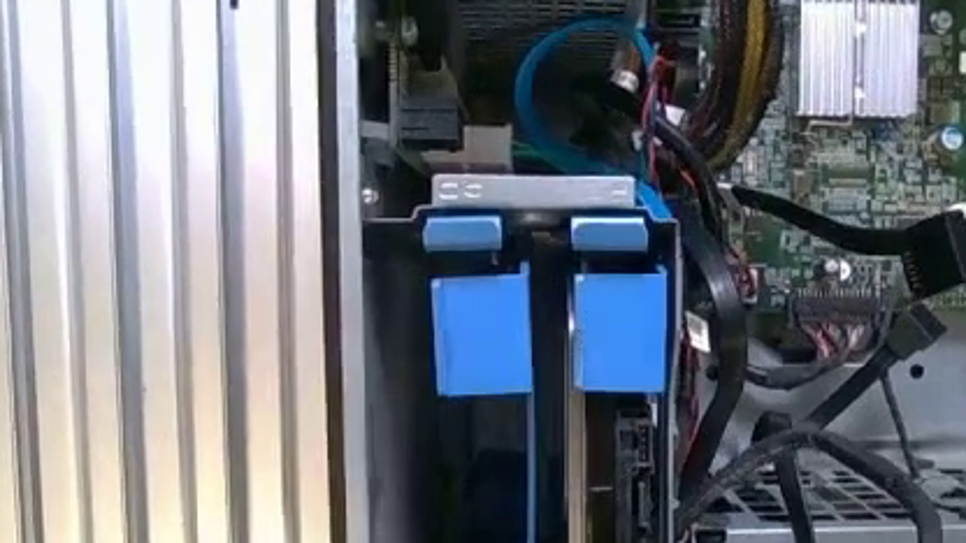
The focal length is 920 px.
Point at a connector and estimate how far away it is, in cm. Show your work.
Position in the image: (939, 261)
Opposite edges: (927, 218), (950, 289)
Size in pixels = sqrt((950 - 927)^2 + (289 - 218)^2) = 75 px
Actual size ≈ 1.4 cm
Depth = focal length * actual size / size in pixels = 920 * 1.4 / 75 = 17.2 cm
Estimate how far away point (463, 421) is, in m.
0.348
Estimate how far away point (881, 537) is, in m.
0.272
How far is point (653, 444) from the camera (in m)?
0.213
